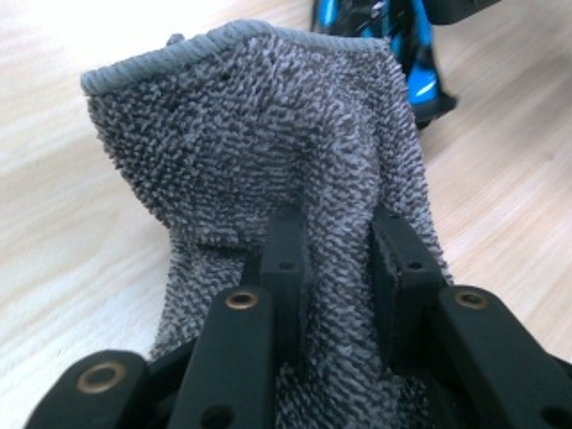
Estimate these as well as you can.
What distance separates the surface at (x=524, y=190) from the camera? Answer in centimeters.
19.8 cm.
I want the depth gap: how far behind the surface at (x=163, y=99) is the surface at (x=120, y=310)? Answer in centimeters.
6.4 cm.
how far the surface at (x=93, y=140) from the surface at (x=120, y=310)
Answer in centimeters.
7.9 cm.
the depth at the surface at (x=422, y=36)? Answer in centimeters.
19.5 cm.
